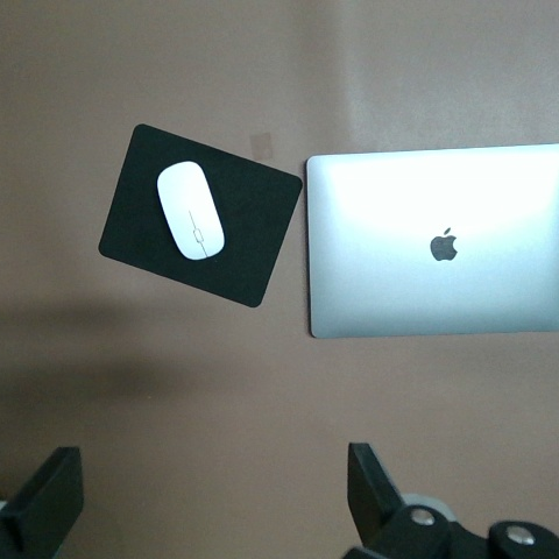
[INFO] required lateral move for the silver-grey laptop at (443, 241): Right.
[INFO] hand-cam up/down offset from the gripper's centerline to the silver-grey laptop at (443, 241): 8.0 cm up.
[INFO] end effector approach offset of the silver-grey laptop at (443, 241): 35.6 cm.
